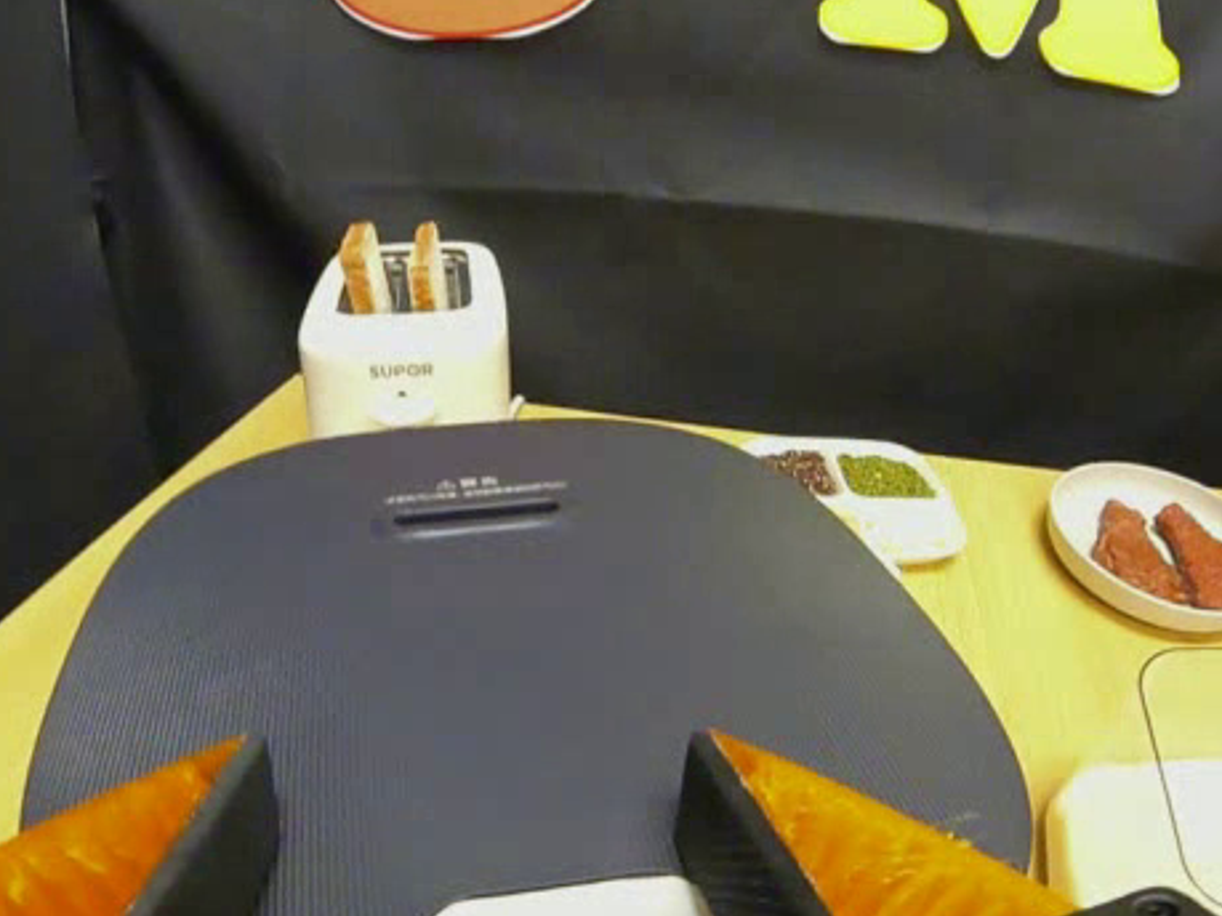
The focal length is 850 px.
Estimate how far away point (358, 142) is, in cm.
69.4
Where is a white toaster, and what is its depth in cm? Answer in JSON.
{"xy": [406, 350], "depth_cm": 46.6}
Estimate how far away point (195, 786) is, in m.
0.124
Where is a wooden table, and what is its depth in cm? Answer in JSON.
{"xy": [1159, 709], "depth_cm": 35.2}
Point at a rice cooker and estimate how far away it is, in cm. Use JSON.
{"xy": [520, 709], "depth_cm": 16.4}
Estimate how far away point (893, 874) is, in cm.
9.6
